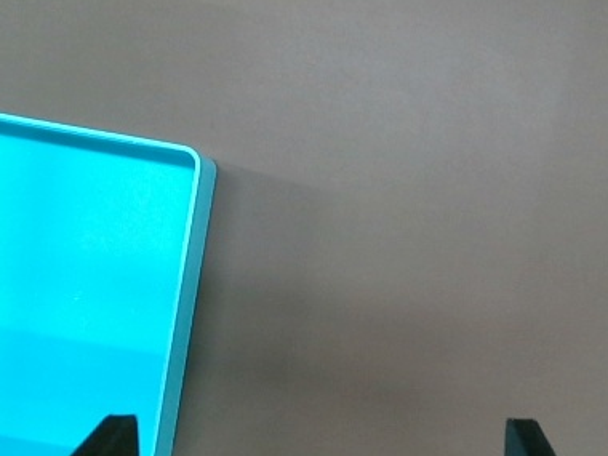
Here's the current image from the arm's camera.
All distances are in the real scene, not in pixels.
### How far is point x=100, y=143 located from point x=45, y=154?
0.054 meters.

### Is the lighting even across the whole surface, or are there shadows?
There are soft shadows

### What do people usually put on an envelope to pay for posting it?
A postage stamp

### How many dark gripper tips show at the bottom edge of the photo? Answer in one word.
Two

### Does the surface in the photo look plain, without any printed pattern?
Yes, it looks plain

### Please estimate how far point x=455, y=335 lies from the bin at pixel x=32, y=311.
0.409 meters.

### Is it more than 1.2 meters from the camera to the bin at pixel x=32, y=311?
No.

